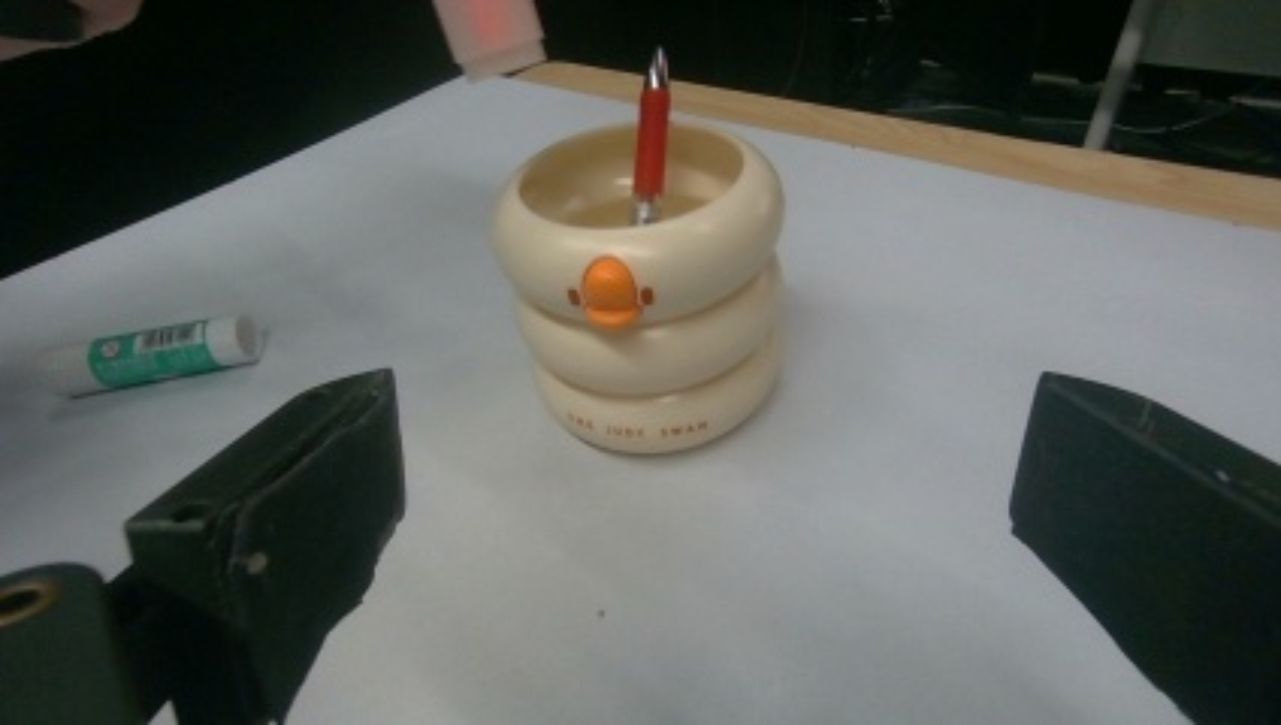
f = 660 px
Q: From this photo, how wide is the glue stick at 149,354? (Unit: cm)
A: 3 centimetres.
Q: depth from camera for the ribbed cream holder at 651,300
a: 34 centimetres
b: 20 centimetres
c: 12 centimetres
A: b
